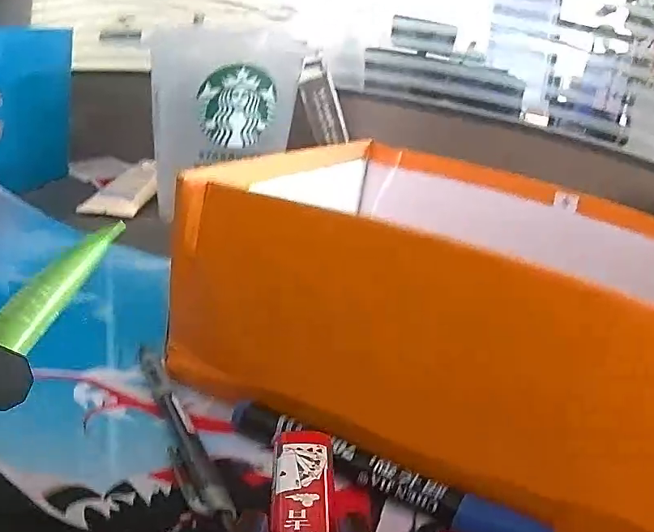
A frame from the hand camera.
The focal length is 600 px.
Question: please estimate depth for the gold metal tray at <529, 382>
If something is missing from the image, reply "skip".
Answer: skip

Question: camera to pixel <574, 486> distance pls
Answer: It's 19 centimetres away.

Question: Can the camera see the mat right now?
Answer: yes

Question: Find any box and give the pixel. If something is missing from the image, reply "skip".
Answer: <482, 362>

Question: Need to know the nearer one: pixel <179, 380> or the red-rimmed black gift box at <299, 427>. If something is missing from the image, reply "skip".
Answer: skip

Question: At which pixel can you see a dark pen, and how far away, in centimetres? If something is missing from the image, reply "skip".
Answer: <186, 444>, 23 centimetres

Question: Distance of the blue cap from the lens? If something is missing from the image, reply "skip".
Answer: 19 centimetres, roughly.

